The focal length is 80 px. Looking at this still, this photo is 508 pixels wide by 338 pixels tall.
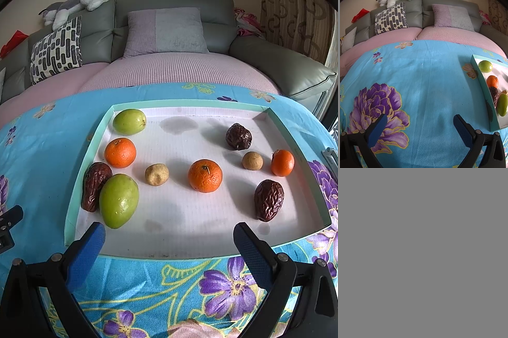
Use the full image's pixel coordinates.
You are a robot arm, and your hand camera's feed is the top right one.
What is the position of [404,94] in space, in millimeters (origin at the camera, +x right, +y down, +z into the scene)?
(-42, 24, 170)

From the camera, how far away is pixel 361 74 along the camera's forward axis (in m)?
0.233

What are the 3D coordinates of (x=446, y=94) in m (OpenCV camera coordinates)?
(0.048, 0.022, 0.165)

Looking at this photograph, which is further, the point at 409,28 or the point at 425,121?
the point at 409,28

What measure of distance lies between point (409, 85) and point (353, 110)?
176mm

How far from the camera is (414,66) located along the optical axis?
0.762 feet

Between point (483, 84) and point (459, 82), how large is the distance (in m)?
0.066

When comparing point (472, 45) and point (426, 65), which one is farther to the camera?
point (472, 45)

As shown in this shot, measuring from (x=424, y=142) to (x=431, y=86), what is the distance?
120mm

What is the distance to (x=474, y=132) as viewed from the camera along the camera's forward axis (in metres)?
0.059

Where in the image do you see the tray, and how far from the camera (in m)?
(483,82), 0.160 m

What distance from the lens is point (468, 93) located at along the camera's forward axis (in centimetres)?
16.4

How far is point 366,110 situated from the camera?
0.144 metres

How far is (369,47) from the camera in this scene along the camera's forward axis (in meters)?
0.462

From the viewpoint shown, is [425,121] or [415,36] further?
[415,36]

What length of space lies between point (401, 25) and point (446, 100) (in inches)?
33.19

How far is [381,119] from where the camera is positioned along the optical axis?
0.082m

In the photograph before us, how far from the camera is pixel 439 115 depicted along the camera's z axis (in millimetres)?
137
